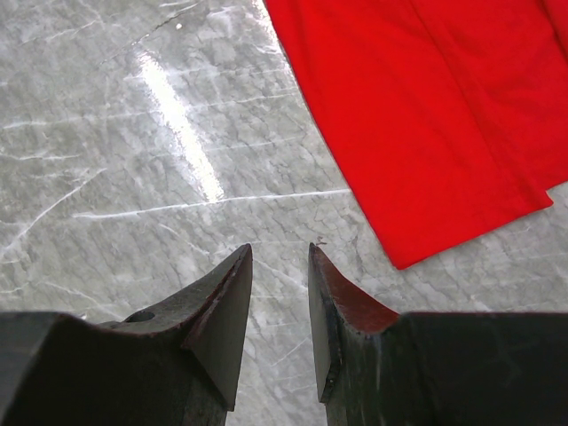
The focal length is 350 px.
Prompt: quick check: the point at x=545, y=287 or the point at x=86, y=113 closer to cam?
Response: point at x=545, y=287

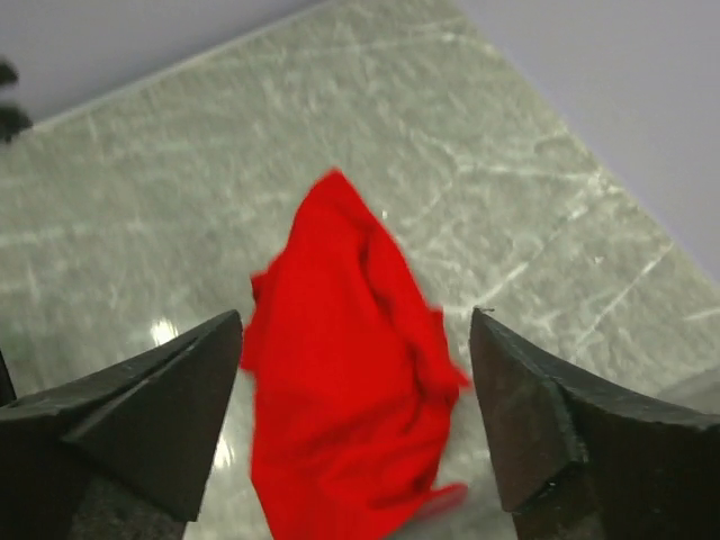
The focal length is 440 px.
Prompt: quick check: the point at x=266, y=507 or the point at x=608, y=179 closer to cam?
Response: point at x=266, y=507

